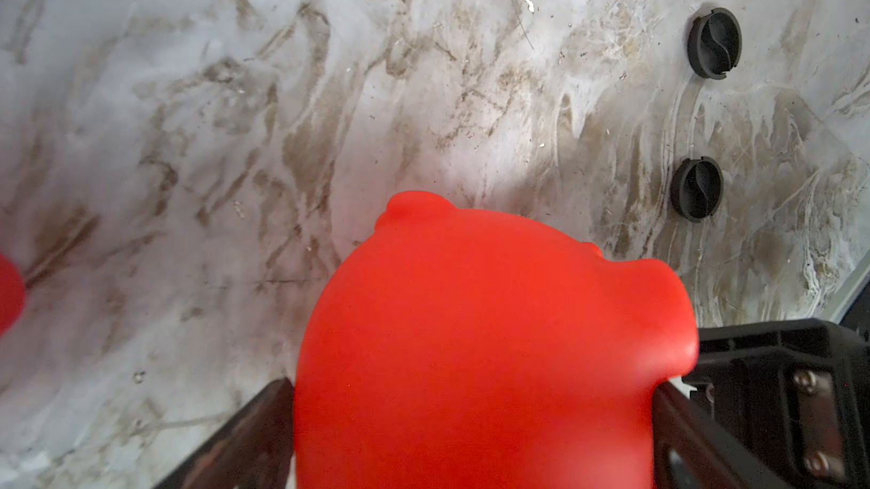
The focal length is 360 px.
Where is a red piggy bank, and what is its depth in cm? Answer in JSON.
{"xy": [491, 347], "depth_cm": 7.8}
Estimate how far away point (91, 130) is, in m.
0.114
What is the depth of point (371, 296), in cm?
8.4
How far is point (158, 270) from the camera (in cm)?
12.5
